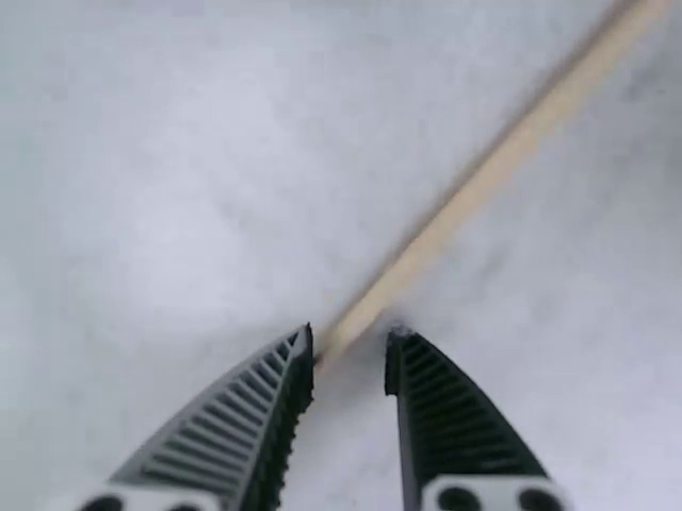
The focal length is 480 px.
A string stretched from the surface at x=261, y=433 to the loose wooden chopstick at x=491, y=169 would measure 0.082 metres.
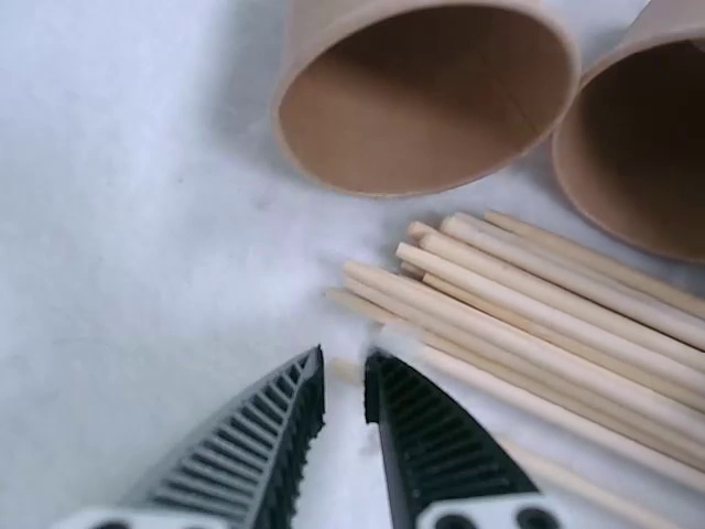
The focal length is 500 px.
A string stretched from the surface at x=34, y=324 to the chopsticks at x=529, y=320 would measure 0.142 metres.
